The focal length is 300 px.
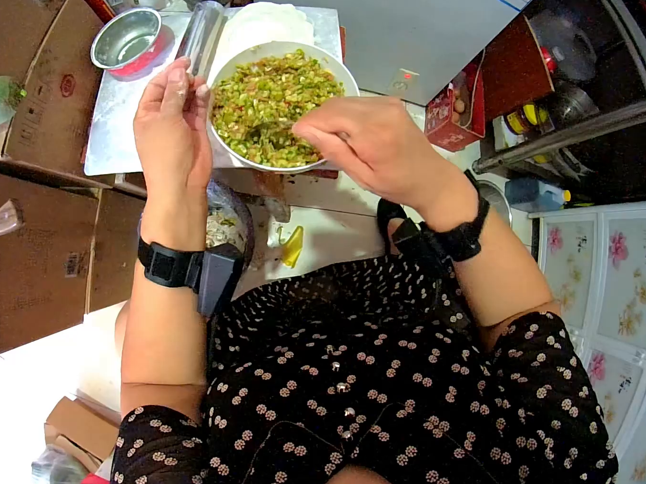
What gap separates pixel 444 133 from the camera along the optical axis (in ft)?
2.465

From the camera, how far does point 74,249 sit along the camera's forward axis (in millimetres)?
415

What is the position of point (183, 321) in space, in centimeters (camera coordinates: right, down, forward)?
(-13.4, 7.8, 25.5)

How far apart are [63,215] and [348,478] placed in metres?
0.584

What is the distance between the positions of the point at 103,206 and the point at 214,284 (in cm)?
45.3

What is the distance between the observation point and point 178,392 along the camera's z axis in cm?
23.6

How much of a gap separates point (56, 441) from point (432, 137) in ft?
5.323

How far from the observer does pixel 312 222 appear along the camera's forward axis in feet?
2.781

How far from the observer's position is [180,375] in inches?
9.64

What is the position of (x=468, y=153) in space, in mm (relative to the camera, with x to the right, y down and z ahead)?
(527, -310, 919)

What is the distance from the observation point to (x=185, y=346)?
0.253 meters

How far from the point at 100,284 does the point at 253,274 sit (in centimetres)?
39.1

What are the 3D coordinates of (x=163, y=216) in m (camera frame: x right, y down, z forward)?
(-0.136, -0.023, 0.227)

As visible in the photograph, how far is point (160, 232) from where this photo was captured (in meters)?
0.230

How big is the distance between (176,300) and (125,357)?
0.092 meters

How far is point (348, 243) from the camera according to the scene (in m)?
0.890

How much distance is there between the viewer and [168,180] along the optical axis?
22.2 cm
